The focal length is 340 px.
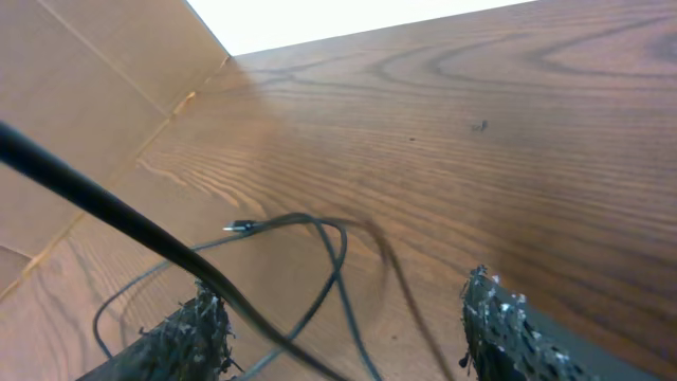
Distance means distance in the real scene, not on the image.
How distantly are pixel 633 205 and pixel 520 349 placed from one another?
21.1 centimetres

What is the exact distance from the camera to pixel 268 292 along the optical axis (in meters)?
0.32

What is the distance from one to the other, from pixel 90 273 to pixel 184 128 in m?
0.32

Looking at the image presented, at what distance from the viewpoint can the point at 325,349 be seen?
257 millimetres

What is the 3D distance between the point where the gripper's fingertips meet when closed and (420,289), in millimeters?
170

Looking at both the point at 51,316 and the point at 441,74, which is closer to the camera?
the point at 441,74

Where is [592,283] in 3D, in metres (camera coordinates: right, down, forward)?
(0.150, 0.055, 0.198)

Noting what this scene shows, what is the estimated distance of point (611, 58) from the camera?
28.6 centimetres

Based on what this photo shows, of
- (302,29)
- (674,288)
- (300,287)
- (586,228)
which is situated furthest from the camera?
(302,29)

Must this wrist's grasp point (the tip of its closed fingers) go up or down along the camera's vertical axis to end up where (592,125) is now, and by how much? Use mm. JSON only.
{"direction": "up", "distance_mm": 83}

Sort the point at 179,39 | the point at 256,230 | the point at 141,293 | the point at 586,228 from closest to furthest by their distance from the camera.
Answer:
the point at 586,228 < the point at 256,230 < the point at 141,293 < the point at 179,39

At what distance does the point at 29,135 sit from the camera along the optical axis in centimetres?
61.0

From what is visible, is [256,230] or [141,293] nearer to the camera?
[256,230]

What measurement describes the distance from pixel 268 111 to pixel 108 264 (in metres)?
0.34

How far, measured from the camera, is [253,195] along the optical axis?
0.43 m

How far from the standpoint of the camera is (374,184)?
335mm

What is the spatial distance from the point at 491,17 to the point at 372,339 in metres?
0.38

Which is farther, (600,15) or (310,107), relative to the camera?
(310,107)

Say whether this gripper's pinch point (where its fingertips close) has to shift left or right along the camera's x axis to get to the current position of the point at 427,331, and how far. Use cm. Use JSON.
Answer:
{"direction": "right", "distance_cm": 6.2}

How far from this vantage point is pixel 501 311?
0.256 ft

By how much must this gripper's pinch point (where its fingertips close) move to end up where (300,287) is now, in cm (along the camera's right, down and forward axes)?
(-3.0, 5.2, 21.0)

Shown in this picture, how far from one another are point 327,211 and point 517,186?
0.564ft

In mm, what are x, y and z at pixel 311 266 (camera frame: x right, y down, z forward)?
(-22, 70, 314)

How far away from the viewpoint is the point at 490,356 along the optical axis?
0.07m

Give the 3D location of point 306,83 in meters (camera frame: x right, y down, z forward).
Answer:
(-0.046, -0.169, 0.547)

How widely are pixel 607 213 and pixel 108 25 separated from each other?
83.2 cm

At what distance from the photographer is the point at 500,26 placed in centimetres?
38.5
